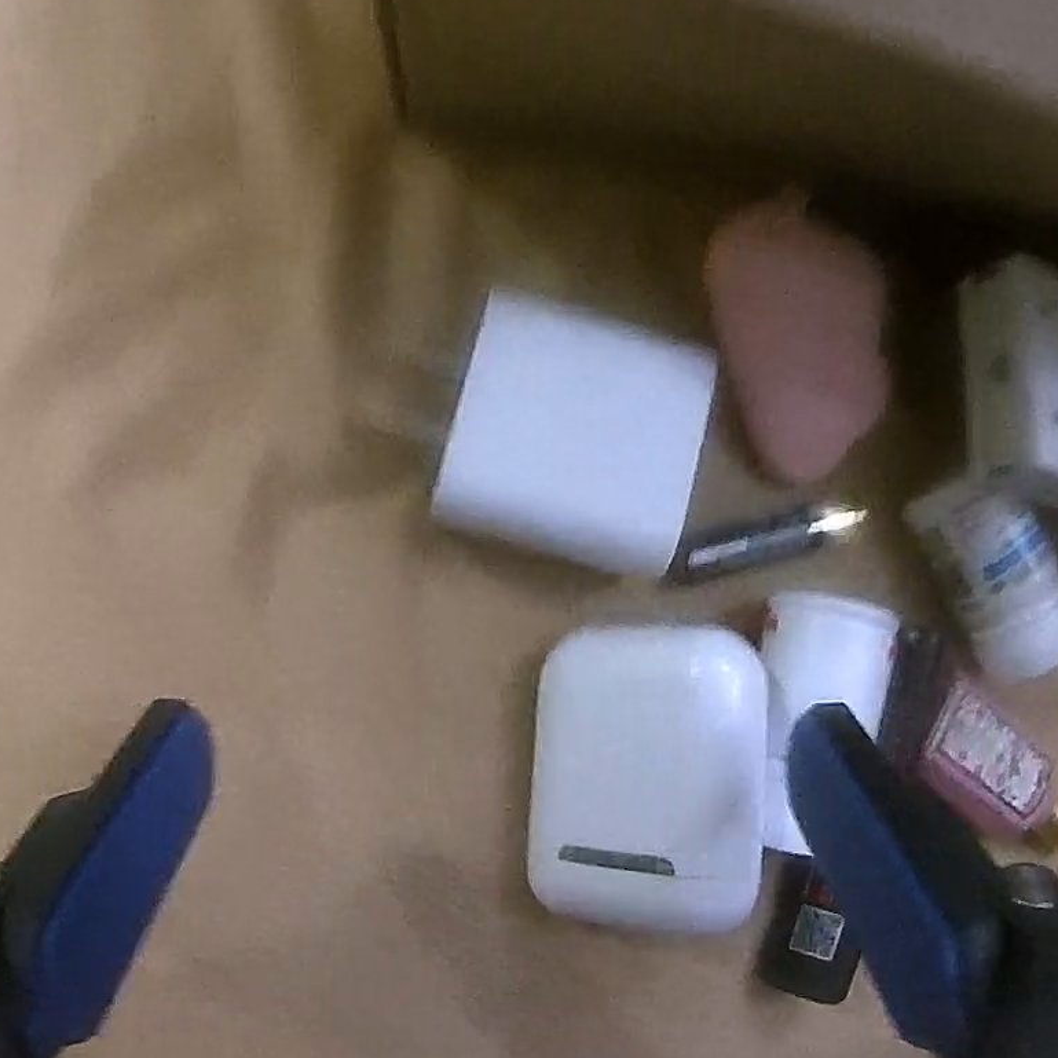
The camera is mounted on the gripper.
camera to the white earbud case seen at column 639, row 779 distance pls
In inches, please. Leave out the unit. 5.3
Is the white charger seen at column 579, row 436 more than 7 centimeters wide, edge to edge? nope
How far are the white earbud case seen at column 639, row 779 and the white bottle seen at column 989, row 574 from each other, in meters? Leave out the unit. 0.086
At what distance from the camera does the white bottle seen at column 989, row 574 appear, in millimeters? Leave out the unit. 155
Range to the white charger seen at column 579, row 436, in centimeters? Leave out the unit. 14.0
